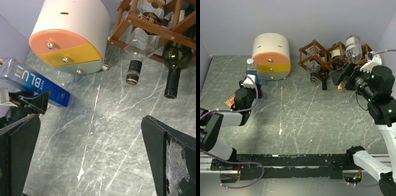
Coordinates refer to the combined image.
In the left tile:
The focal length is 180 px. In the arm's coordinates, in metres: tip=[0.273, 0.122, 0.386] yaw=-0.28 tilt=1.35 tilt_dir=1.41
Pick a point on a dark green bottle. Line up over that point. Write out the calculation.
Dark green bottle: pixel (174, 61)
Where the gripper would land: (167, 161)
Offset right in the image ≈ 0.069 m
Offset up in the image ≈ 0.220 m
Image right, in the arm's axes = (cos(yaw), sin(yaw)) = (cos(-0.28), sin(-0.28)) = (0.961, -0.276)
Image up, in the arm's axes = (-sin(yaw), cos(yaw)) = (0.276, 0.961)
Move = offset right × image right + offset up × image up = 0.069 × (0.961, -0.276) + 0.220 × (0.276, 0.961) = (0.127, 0.192) m
Target = tip + move = (0.273, 0.122) + (0.127, 0.192) = (0.400, 0.314) m
Distance to move = √(0.127² + 0.192²) = 0.230 m
Lined up to begin with (within 0.02 m)? 0.230 ≥ 0.02, so no
